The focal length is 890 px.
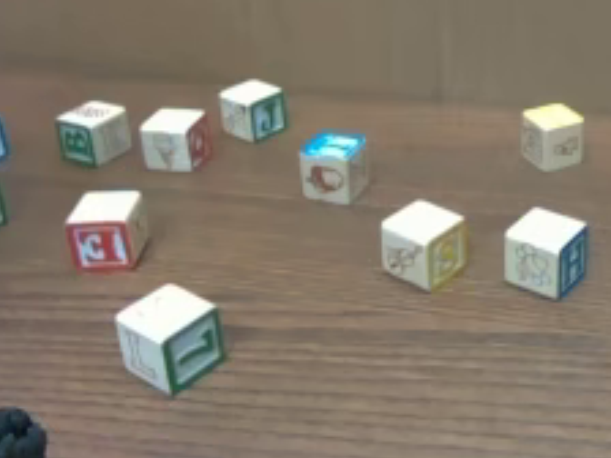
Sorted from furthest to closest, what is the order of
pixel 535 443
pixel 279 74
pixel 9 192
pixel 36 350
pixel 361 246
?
pixel 279 74
pixel 9 192
pixel 361 246
pixel 36 350
pixel 535 443

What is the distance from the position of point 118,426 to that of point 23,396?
1.95 inches

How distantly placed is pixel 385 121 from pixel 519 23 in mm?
117

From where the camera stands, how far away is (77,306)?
468mm

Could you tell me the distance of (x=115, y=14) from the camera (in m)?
0.726

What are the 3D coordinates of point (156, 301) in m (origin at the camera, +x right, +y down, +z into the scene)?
(-0.060, 0.030, 0.411)

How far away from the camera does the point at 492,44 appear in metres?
0.611

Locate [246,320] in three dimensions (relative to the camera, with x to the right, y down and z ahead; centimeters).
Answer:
(-2.4, 4.2, 44.1)

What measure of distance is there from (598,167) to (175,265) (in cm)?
25.5

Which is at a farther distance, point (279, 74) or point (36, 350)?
point (279, 74)

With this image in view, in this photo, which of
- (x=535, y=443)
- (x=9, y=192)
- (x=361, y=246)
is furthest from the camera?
(x=9, y=192)

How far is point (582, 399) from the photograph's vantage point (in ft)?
1.189

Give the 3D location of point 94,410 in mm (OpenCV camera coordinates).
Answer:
(-82, 73, 401)

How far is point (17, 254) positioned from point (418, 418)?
254 mm

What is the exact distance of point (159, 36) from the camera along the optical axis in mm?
720

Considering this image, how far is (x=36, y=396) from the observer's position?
0.414 meters

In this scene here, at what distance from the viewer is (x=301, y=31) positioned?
26.29 inches

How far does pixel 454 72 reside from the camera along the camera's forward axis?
63.4 cm

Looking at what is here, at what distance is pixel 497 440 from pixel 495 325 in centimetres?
7.2

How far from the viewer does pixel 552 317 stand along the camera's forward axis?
0.411 metres

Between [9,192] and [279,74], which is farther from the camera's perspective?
[279,74]

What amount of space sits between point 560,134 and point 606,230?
0.078 metres

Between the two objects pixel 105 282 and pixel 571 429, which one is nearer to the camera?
pixel 571 429
